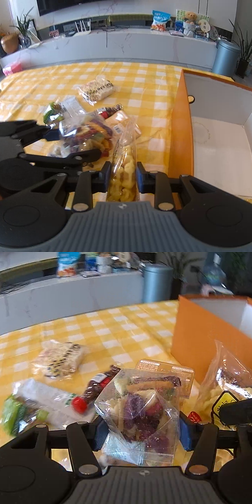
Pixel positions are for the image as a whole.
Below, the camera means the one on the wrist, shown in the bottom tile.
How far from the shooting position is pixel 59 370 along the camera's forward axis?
0.30 m

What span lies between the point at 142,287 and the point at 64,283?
27.32 inches

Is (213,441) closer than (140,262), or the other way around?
(213,441)

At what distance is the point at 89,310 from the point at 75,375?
1319 mm

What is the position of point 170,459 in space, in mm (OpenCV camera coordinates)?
(33, 63, 134)

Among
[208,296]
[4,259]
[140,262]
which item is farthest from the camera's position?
[140,262]

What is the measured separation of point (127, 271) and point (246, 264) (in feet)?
5.70

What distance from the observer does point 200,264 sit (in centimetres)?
194.3

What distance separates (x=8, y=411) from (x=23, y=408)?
0.084ft

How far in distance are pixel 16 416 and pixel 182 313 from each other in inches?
11.44

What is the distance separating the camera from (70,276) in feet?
4.52

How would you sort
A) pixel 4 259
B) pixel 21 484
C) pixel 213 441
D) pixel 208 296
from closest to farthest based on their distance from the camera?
1. pixel 21 484
2. pixel 213 441
3. pixel 208 296
4. pixel 4 259

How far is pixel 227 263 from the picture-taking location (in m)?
2.00

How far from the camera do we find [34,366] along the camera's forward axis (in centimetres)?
30.6

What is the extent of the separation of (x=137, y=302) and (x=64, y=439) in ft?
5.59

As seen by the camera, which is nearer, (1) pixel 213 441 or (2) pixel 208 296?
(1) pixel 213 441

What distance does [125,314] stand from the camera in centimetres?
49.9

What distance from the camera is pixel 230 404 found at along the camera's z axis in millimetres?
119

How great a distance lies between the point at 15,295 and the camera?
1.12 meters

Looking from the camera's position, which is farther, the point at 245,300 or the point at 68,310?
the point at 68,310

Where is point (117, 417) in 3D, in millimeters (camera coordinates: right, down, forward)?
(-6, 28, 134)

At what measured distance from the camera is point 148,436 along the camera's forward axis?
13.3cm

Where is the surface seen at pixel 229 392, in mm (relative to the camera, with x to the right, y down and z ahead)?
(87, 13, 142)
